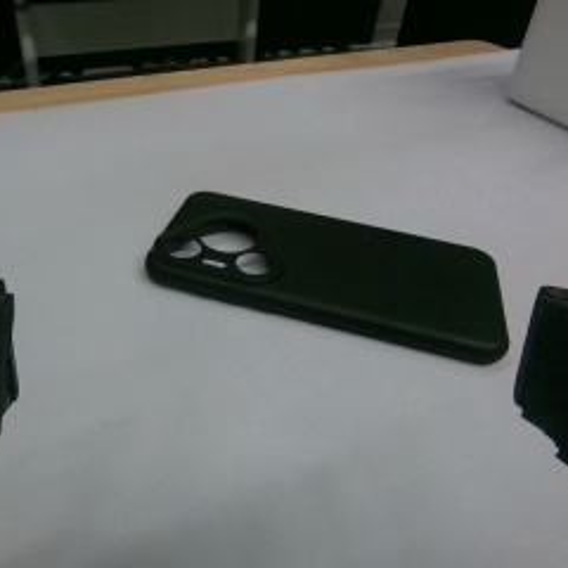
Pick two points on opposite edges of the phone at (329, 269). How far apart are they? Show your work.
Real size ~ 16.0 cm
Edge pixels: (166, 229), (503, 313)
Size in pixels = sqrt((503 - 166)**2 + (313 - 229)**2) = 347 px
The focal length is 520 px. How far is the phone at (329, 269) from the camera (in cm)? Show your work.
Distance from the camera = focal length * real size / size in pixels = 520 * 16.0 / 347 = 24.0 cm
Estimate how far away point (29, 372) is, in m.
0.201
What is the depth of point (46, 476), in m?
0.169
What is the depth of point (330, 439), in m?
0.186
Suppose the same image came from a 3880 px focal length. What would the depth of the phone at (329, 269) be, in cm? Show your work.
Distance from the camera = focal length * real size / size in pixels = 3880 * 16.0 / 347 = 178.9 cm
